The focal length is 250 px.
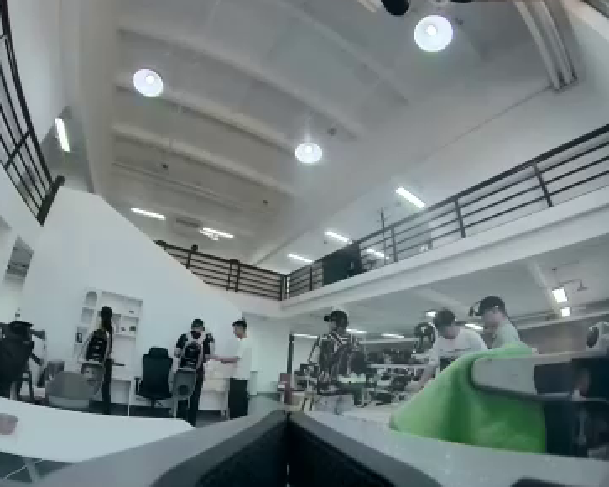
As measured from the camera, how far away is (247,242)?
22.217 feet

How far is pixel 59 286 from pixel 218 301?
2652mm

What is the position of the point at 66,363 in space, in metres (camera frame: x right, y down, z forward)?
(-3.211, 1.500, 2.297)

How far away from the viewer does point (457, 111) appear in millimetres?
4161

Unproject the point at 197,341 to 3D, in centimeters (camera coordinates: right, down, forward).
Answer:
(-143.5, 129.0, 301.3)

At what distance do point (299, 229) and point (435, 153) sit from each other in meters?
3.503

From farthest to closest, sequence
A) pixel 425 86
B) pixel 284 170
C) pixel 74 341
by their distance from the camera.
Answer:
pixel 284 170 → pixel 425 86 → pixel 74 341

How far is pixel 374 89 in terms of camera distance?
14.045ft

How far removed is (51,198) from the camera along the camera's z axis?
3.113 meters

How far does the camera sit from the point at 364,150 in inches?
204.32

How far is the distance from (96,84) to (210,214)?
383.0cm

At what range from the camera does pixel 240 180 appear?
5997mm

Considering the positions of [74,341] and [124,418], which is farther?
[74,341]

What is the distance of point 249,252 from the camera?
6.675 metres

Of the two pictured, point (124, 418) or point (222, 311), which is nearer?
point (124, 418)

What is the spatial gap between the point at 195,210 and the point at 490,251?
6051 mm

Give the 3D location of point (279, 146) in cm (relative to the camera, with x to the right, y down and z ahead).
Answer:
(-51.3, -207.9, 536.2)

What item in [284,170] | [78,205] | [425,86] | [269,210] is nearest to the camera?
[78,205]

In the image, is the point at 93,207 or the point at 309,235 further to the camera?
the point at 309,235

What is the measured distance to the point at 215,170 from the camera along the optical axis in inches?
224.82

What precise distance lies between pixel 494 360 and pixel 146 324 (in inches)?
166.41

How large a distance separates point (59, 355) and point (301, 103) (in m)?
5.727

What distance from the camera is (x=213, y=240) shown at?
6.225 metres
